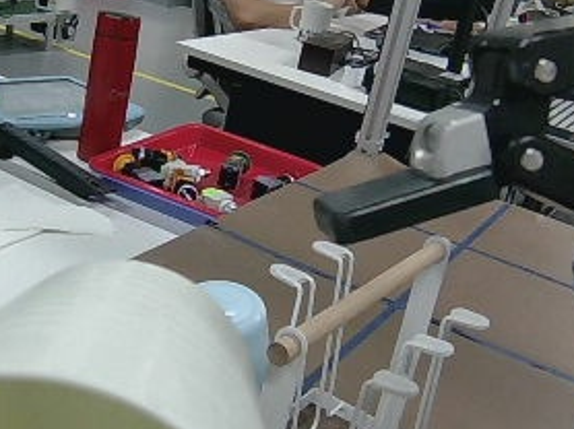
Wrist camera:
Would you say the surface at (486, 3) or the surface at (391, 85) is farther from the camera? The surface at (486, 3)
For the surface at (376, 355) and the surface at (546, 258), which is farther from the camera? The surface at (546, 258)
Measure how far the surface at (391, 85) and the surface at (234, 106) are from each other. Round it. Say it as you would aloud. Ninety-six centimetres
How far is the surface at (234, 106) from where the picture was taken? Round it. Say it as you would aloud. Two hundred thirty-six centimetres
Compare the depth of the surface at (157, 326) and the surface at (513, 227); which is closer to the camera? The surface at (157, 326)
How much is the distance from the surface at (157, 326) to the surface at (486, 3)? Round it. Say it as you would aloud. Two hundred thirty-five centimetres
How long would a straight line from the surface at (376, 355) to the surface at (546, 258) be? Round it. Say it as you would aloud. Forty-three centimetres
